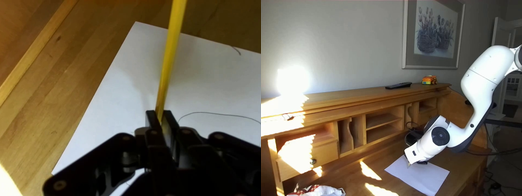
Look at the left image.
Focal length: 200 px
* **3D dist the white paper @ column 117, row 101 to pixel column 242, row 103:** 0.129 m
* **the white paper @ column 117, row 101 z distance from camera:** 0.237 m
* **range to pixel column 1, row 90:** 0.292 m
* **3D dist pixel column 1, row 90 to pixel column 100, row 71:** 0.159 m
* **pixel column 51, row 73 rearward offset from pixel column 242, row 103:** 0.097 m
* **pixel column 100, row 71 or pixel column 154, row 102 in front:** pixel column 154, row 102
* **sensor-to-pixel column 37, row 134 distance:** 0.265 m
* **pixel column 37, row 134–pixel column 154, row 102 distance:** 0.164 m
